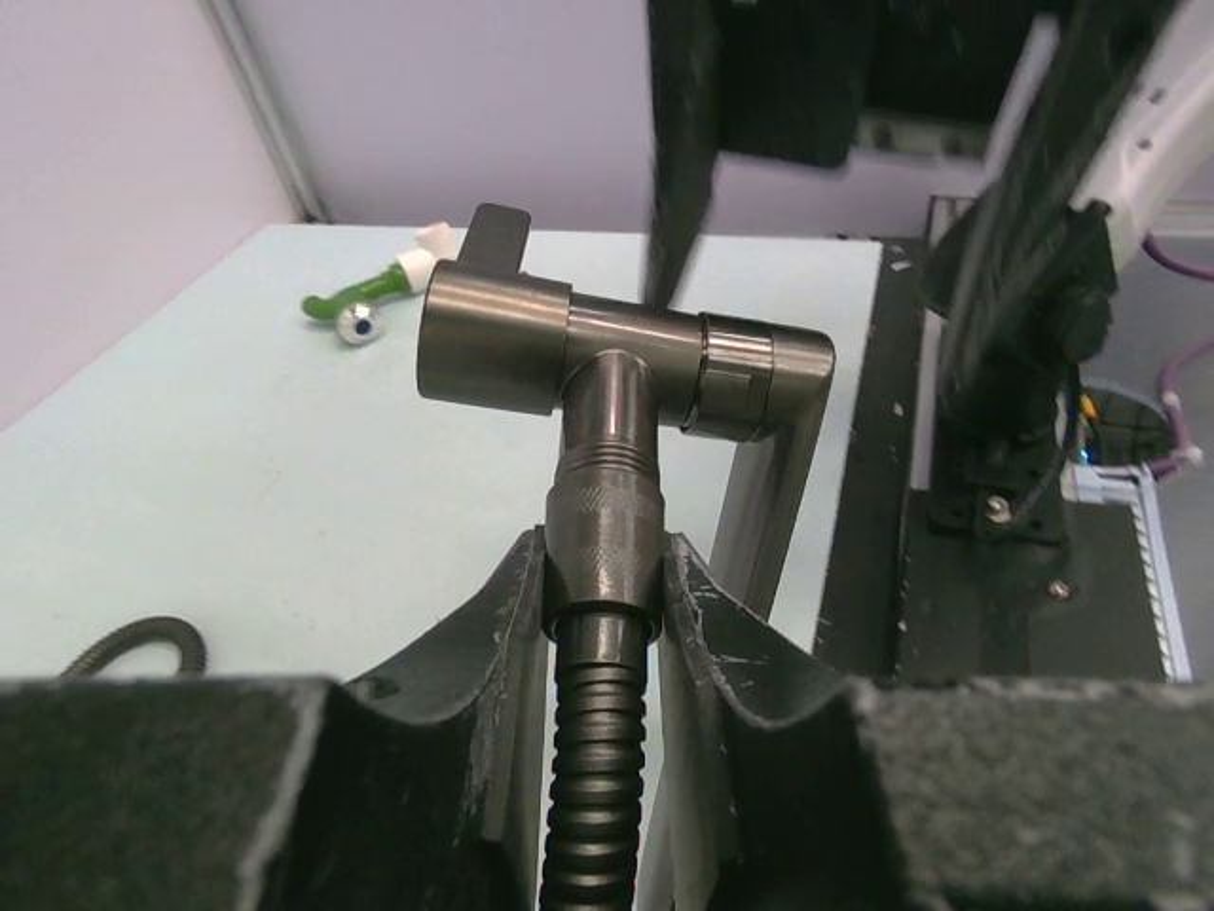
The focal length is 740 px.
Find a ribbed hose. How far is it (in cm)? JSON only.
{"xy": [592, 843], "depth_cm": 10.5}
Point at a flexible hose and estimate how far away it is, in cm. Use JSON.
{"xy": [148, 631], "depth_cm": 44.6}
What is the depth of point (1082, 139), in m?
0.159
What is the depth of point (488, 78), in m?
0.749
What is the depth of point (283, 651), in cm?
43.0
